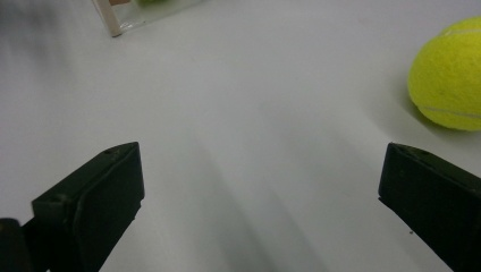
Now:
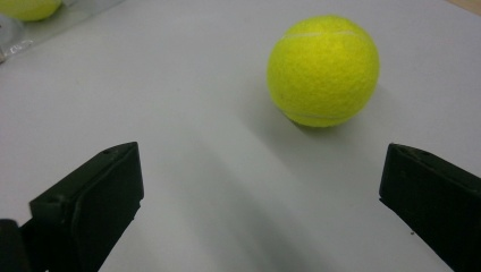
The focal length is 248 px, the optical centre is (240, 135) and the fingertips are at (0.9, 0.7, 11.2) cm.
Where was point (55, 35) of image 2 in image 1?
[167, 15]
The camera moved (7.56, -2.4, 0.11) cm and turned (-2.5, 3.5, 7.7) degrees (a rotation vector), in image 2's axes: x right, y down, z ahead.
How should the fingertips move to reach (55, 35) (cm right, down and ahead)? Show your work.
In image 1: (167, 15)
Lens distortion: small
Without the rotation = (167, 15) rotated by (2.5, -3.5, -7.7) degrees = (131, 11)
Parallax in x = 131 - 55 = 76 px
Pixels from centre = 131 - 240 = -109 px
Depth = (focal length * move right - pixels from centre * move ahead) / parallax = (248 * 7.56 - (-109) * 0.11) / 76 = (1874.88 - (-11.99)) / 76 = 1886.87 / 76 = 24.8 cm
Right of the camera: about -18.8 cm
Down from the camera: about -10.1 cm
Offset = (right, down, depth) - fingertips = (-18.8, -10.1, 24.8) - (0.9, 0.7, 11.2) = (-19.7, -10.8, 13.6) cm
Would the fingertips close on that exact spot? no
